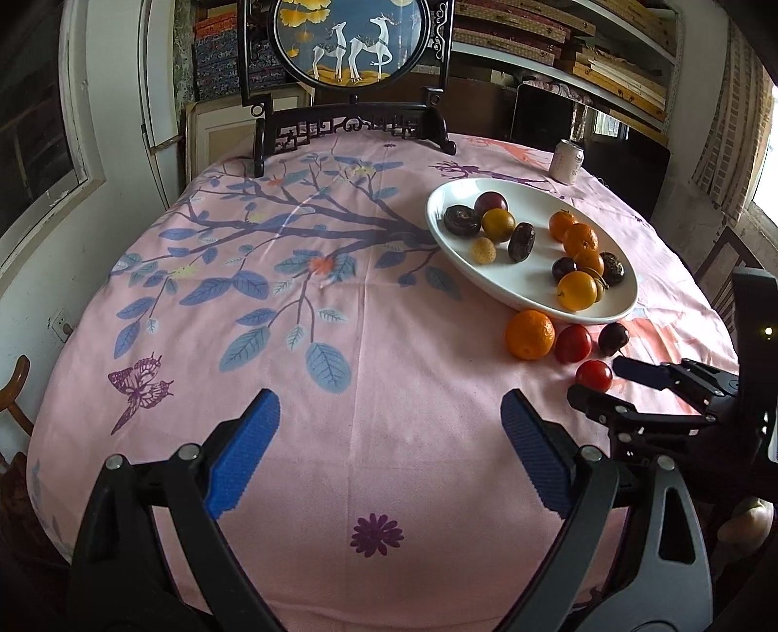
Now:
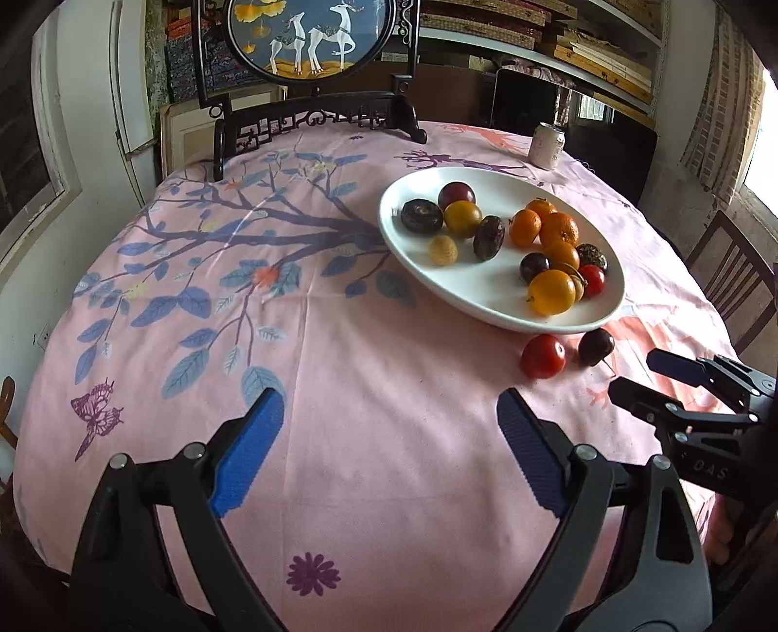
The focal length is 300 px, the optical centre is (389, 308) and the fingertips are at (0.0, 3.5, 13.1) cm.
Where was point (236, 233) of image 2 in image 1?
[286, 225]
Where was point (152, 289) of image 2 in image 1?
[201, 271]
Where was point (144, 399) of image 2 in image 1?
[199, 372]
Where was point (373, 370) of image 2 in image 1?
[428, 349]
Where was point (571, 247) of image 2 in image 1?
[595, 253]
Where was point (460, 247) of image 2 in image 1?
[497, 249]
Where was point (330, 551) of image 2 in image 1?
[394, 511]
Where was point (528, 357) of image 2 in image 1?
[560, 344]
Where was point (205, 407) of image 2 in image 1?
[268, 379]
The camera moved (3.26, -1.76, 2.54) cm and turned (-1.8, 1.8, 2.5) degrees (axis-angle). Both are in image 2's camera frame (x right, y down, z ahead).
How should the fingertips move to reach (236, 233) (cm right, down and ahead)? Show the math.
Match in image 1: (286, 225)
Lens distortion: too large to triangulate
Depth by eye ≈ 28.2 cm
Right of the camera ≈ -16.2 cm
Down from the camera ≈ -8.0 cm
From the fingertips = (right, down, depth) − fingertips = (-16.2, -8.0, 28.2) − (0.0, 3.5, 13.1) = (-16.2, -11.5, 15.1) cm
Between the fingers? no
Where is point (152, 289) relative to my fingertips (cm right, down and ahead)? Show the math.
Match in image 1: (201, 271)
Lens distortion: too large to triangulate
Depth by eye ≈ 22.2 cm
Right of the camera ≈ -22.8 cm
Down from the camera ≈ -1.9 cm
From the fingertips = (right, down, depth) − fingertips = (-22.8, -1.9, 22.2) − (0.0, 3.5, 13.1) = (-22.8, -5.4, 9.1) cm
Between the fingers? no
